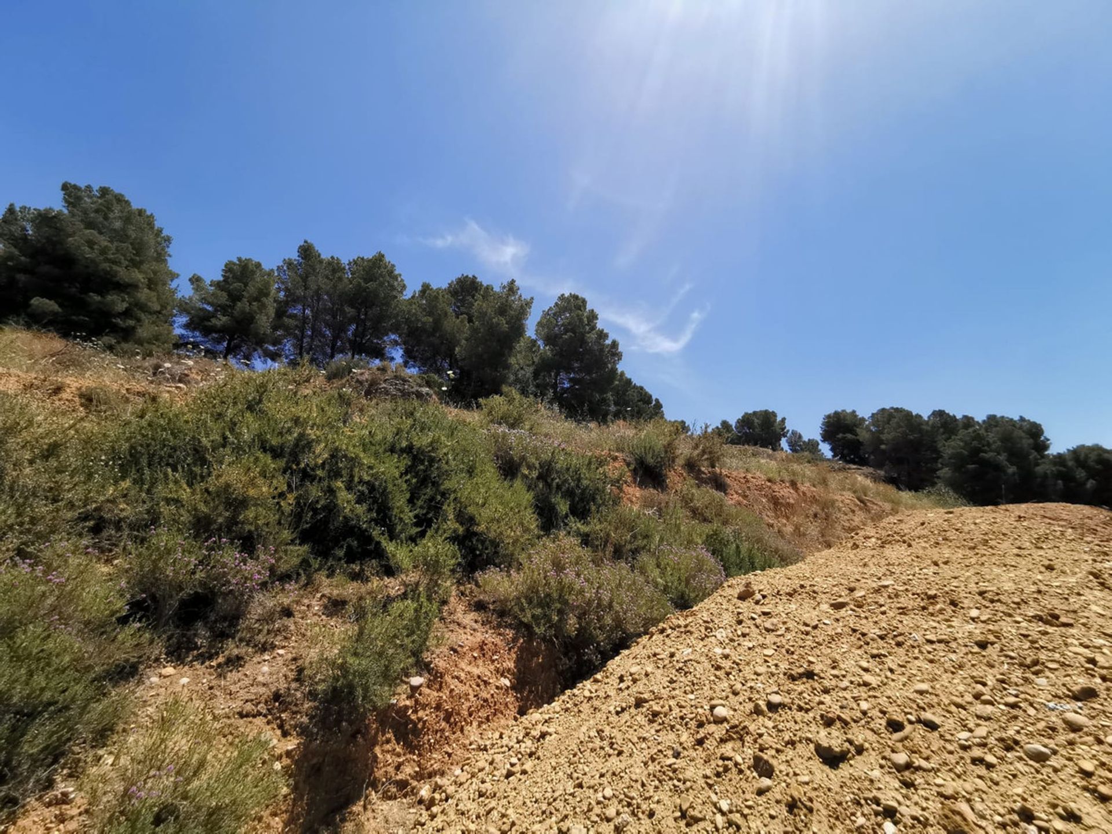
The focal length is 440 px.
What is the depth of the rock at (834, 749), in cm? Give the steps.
Opposite edges: (814, 750), (850, 750)
Actual size ≈ 15.1 cm
Size in the image = 850 - 814 = 36 px
Distance = focal length × actual size / size in the image = 440 × 15.1 / 36 = 184.6 cm
